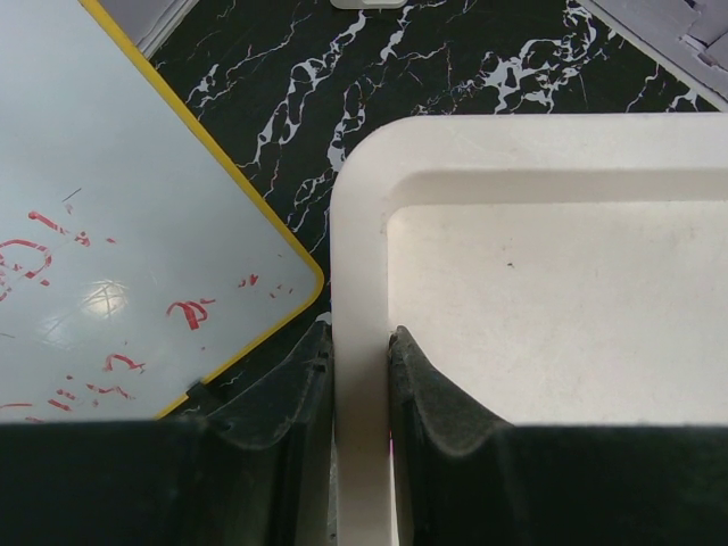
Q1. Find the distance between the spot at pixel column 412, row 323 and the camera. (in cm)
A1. Estimated at 16.5 cm.

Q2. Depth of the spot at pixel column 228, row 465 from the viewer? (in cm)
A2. It's roughly 4.1 cm from the lens.

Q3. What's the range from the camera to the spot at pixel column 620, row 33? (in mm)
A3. It's 410 mm away.

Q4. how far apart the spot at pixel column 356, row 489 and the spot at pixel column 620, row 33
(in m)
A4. Somewhere around 0.438 m.

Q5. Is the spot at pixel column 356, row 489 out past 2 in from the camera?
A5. Yes

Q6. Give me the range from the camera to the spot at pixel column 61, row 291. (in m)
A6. I'd say 0.268 m.

